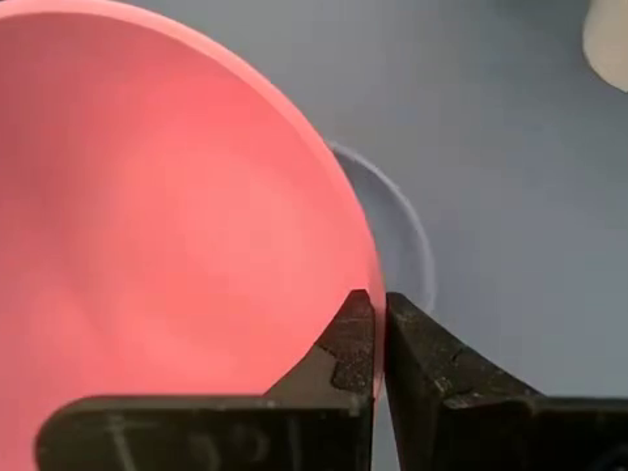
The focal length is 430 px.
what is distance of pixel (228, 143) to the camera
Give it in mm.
125 millimetres
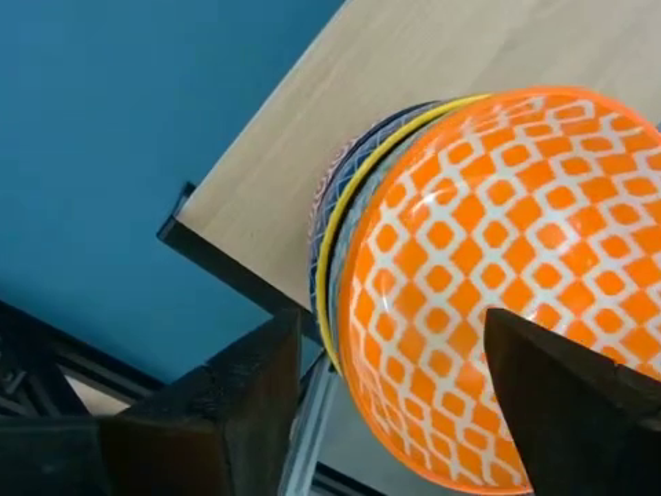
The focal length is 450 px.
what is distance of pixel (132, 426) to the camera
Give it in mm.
39 millimetres
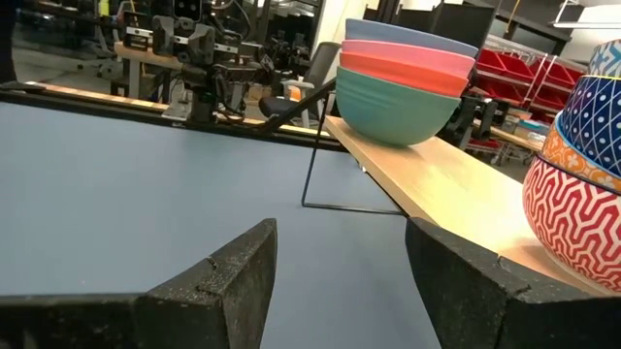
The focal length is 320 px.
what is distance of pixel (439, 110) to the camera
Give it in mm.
312 millimetres
